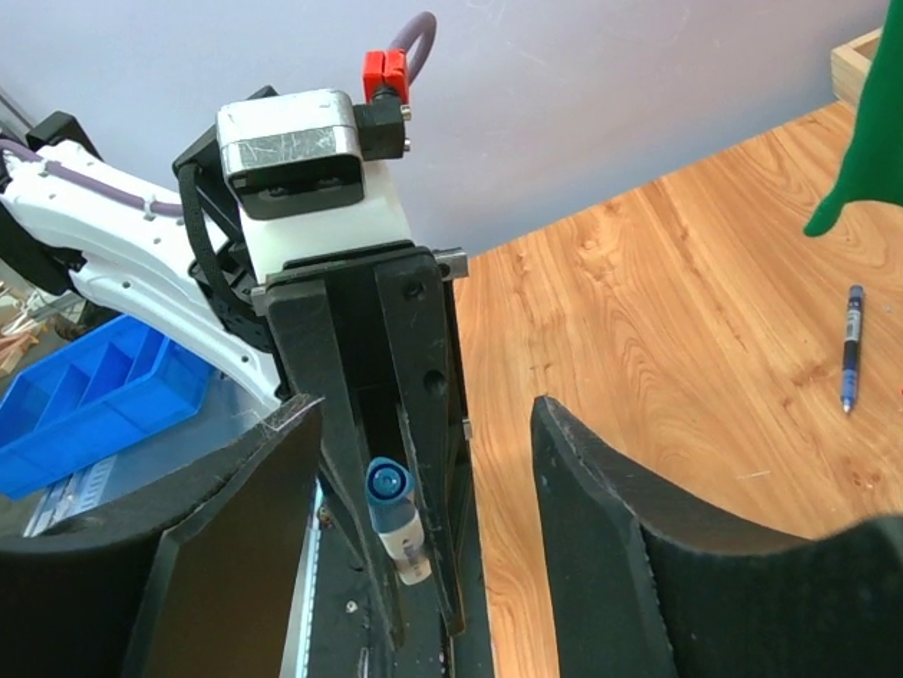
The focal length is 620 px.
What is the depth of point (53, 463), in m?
0.81
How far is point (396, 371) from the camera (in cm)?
21.4
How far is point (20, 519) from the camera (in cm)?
227.9
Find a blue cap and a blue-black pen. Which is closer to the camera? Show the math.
Blue cap: at (391, 483), depth ≈ 17.2 cm
Blue-black pen: at (856, 289), depth ≈ 49.1 cm
Comparison: 17.2 < 49.1
Closer to the camera: blue cap
